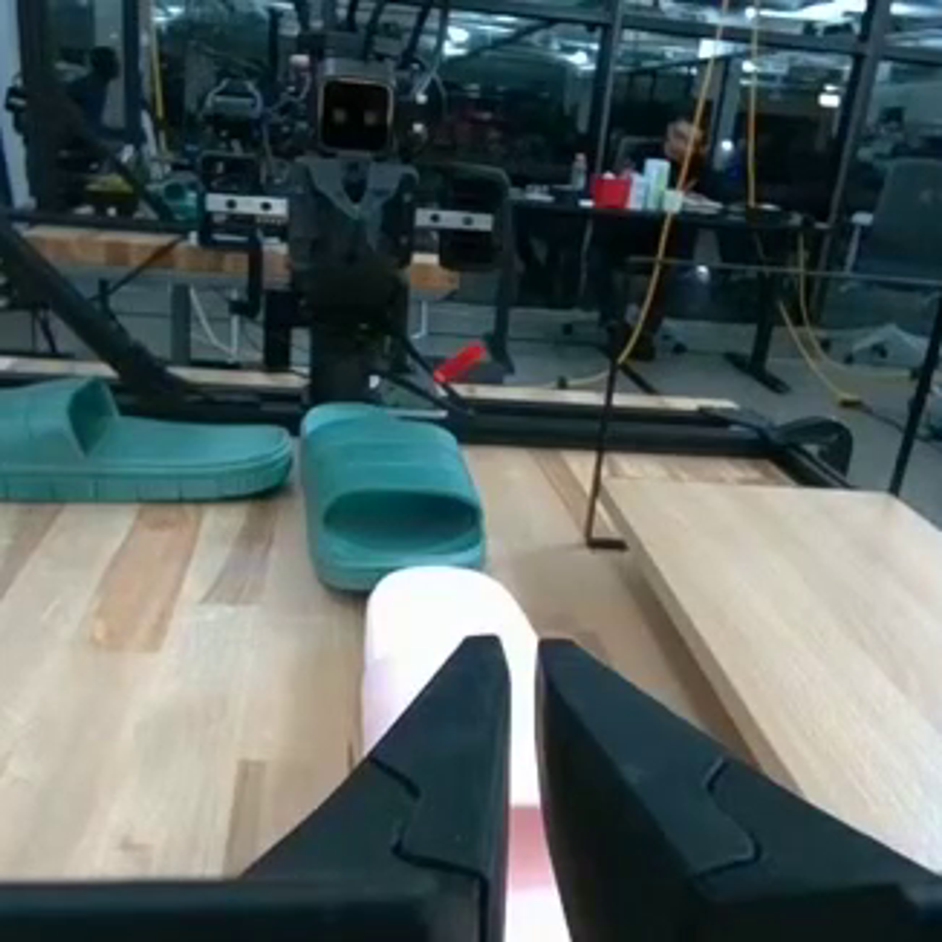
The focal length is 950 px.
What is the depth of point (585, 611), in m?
0.515
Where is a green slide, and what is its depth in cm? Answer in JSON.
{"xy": [36, 443], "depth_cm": 57.7}
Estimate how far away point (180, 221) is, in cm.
174.0
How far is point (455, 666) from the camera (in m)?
0.095
